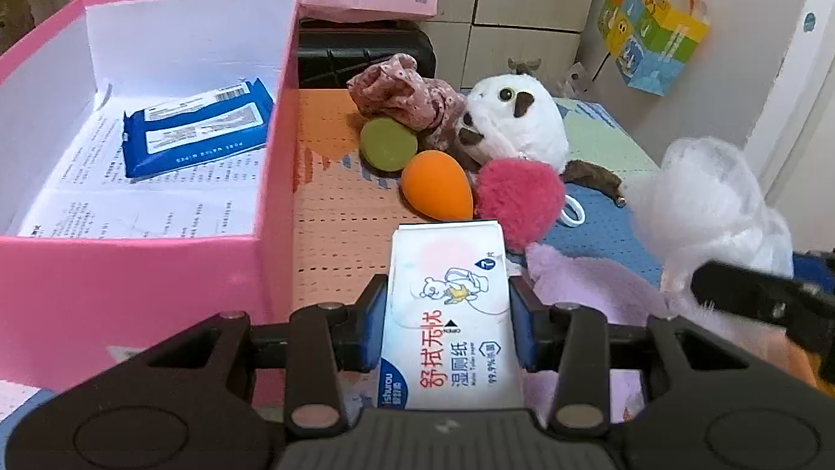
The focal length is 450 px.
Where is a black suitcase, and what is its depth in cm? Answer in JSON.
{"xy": [333, 51], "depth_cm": 83.2}
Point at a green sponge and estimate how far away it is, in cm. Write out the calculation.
Position in the image: (386, 144)
Endpoints: (374, 167), (399, 123)
Span in pixels = √((399 − 374)² + (167 − 123)²) = 51 px
True span ≈ 3.5 cm
Depth = focal length × true span ÷ span in pixels = 450 × 3.5 ÷ 51 = 30.9 cm
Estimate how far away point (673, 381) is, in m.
0.063
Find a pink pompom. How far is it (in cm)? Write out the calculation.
Position in the image: (518, 193)
Endpoints: (488, 162), (548, 229)
Span in pixels = √((548 − 488)² + (229 − 162)²) = 90 px
True span ≈ 5.8 cm
Depth = focal length × true span ÷ span in pixels = 450 × 5.8 ÷ 90 = 29.0 cm
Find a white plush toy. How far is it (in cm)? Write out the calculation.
Position in the image: (511, 117)
Endpoints: (462, 115), (563, 126)
Span in pixels = √((563 − 462)² + (126 − 115)²) = 102 px
True span ≈ 7.3 cm
Depth = focal length × true span ÷ span in pixels = 450 × 7.3 ÷ 102 = 32.2 cm
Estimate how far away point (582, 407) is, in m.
0.061
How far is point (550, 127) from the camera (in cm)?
31.0
